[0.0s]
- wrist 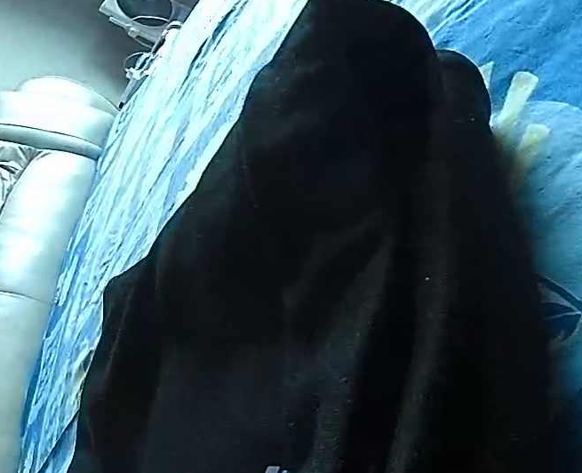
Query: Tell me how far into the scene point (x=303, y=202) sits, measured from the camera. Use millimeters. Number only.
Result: 150
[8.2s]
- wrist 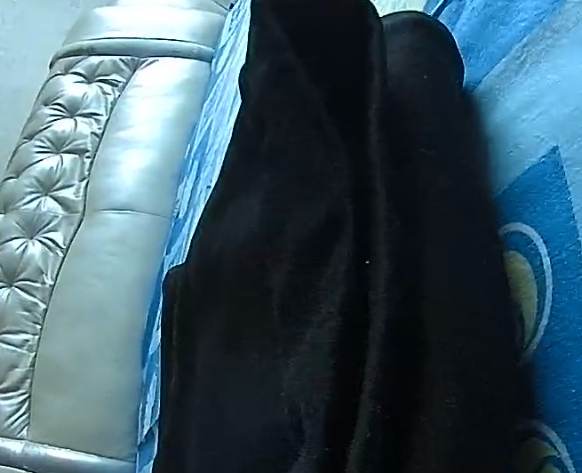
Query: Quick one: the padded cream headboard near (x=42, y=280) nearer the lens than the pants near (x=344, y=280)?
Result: No
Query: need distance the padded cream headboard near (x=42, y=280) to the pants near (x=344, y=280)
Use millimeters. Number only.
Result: 1349
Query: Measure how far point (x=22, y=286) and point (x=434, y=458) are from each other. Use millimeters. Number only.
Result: 1391
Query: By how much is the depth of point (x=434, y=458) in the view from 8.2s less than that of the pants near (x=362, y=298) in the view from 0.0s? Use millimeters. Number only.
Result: 42
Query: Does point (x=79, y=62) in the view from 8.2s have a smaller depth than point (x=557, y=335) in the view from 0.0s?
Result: No
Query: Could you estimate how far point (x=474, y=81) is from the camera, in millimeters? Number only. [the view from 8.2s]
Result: 163
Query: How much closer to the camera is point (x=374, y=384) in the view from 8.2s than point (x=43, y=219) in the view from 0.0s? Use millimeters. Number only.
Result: 1516
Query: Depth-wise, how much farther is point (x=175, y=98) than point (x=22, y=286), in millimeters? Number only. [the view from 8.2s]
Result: 321
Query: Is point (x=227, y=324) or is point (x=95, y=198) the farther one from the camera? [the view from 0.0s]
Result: point (x=95, y=198)
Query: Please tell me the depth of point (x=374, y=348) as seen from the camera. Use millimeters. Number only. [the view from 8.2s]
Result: 95
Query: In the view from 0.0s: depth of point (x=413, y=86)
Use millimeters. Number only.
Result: 151
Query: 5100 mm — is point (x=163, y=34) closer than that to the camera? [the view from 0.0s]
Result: Yes
